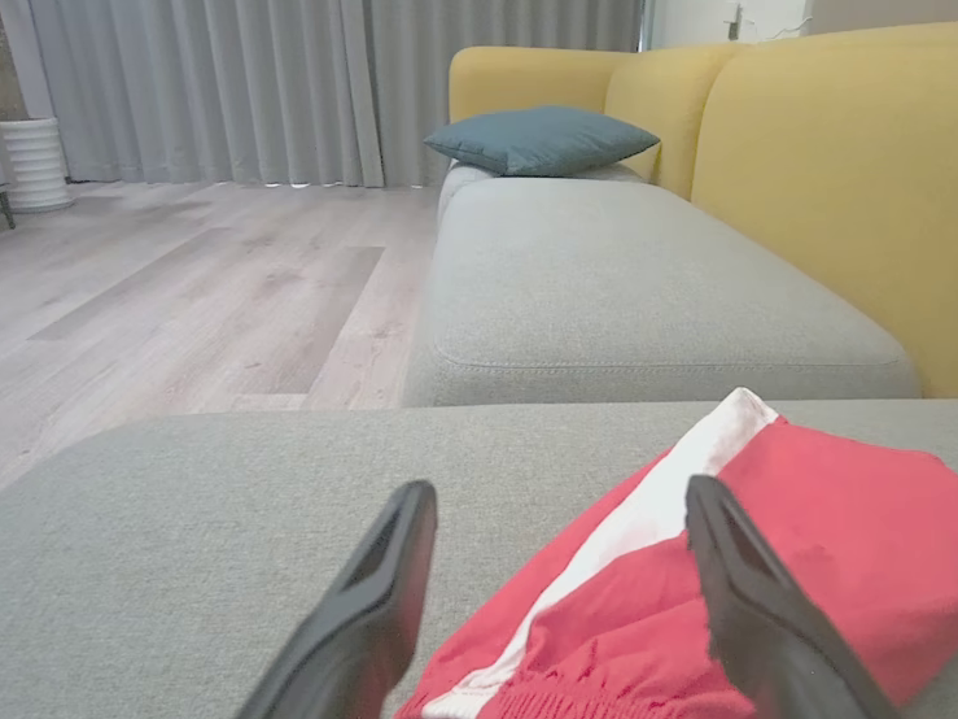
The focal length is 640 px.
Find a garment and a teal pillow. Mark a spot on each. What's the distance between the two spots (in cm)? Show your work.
Garment: at (577, 718), depth ~ 17.2 cm
Teal pillow: at (542, 140), depth ~ 160.0 cm
Offset across the image ~ 84.4 cm
Depth offset = 160.0 - 17.2 = 142.8 cm
Distance = sqrt(offset across the image**2 + depth offset**2) = sqrt(84.4**2 + 142.8**2) = 165.9 cm
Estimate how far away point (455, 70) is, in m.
2.602
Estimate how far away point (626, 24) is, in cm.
327.4
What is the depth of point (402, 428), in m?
0.431
